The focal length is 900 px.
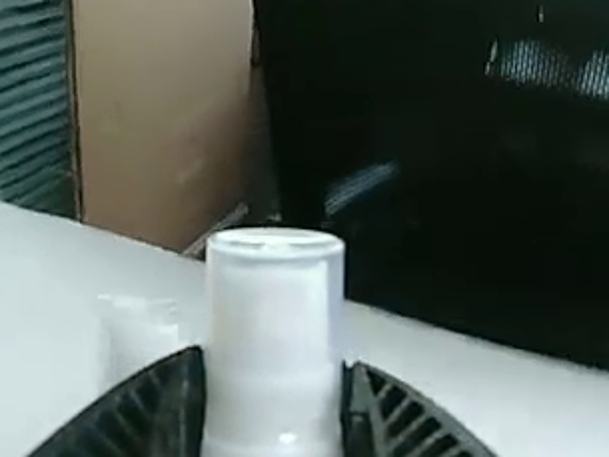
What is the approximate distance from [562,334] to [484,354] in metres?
0.17

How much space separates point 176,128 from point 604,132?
0.66 metres

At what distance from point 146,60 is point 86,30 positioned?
0.382 feet

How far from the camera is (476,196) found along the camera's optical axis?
0.59 meters

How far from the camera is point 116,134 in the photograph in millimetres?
983

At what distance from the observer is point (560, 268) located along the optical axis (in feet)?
1.96

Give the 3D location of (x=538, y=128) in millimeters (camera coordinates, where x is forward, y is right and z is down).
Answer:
(543, 139, -59)

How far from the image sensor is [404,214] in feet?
2.03

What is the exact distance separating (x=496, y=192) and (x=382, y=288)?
122mm

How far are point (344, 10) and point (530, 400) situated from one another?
9.63 inches

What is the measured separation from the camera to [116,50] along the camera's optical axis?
0.96 meters

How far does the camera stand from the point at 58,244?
0.51 meters

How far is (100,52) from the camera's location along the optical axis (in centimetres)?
93.3

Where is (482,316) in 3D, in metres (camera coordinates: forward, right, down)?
(0.642, 0.126, 0.062)

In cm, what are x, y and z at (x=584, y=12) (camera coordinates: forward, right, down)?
(47.1, 14.4, -11.1)

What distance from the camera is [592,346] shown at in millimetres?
620

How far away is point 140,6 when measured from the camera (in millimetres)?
988

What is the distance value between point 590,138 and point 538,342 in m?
0.16
